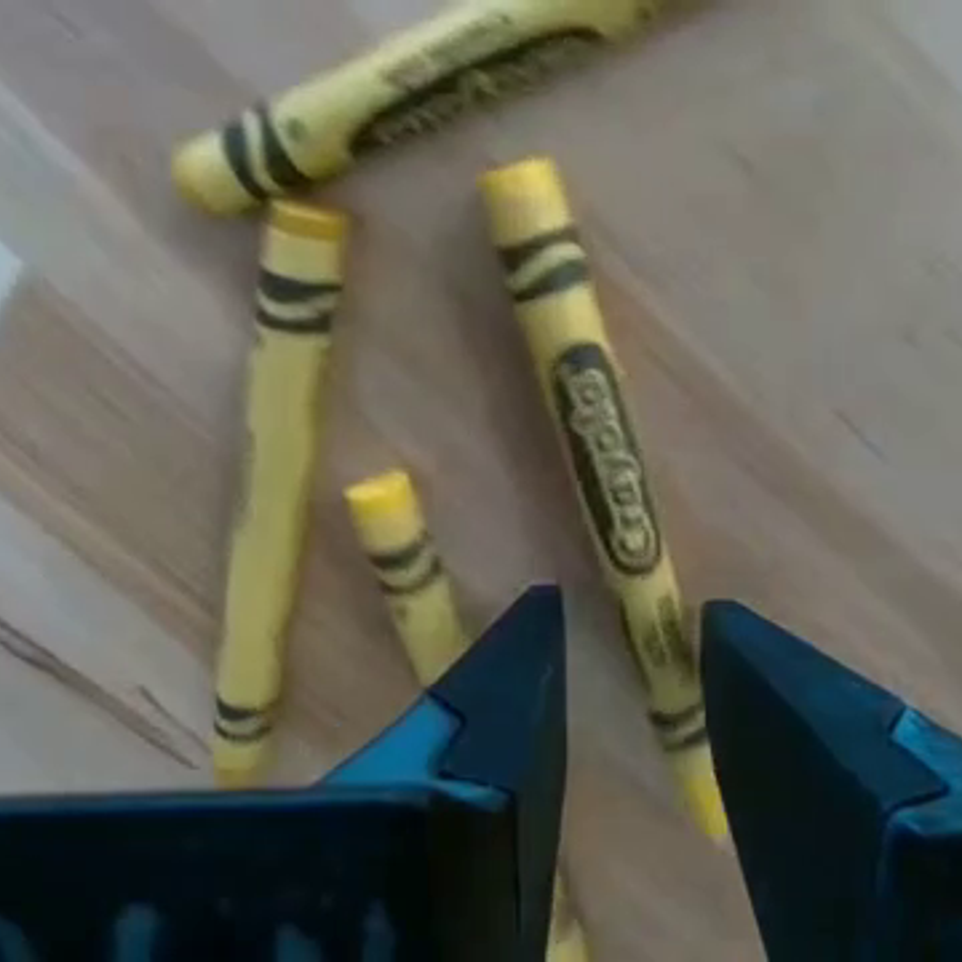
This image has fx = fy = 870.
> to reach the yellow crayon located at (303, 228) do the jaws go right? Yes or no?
no
